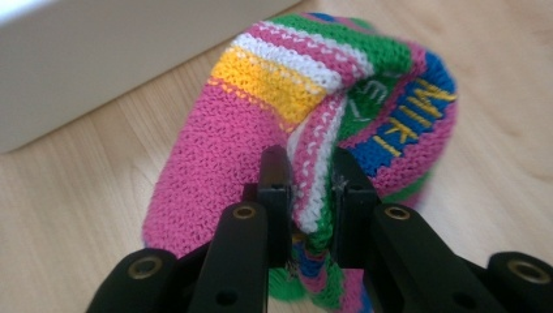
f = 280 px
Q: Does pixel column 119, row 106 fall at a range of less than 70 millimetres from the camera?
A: no
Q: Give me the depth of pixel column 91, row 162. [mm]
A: 181
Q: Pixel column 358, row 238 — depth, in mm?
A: 78
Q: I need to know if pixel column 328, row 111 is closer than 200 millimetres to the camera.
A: yes
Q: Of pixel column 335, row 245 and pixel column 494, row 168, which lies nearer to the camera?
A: pixel column 335, row 245
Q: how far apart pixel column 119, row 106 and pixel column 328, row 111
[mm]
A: 157
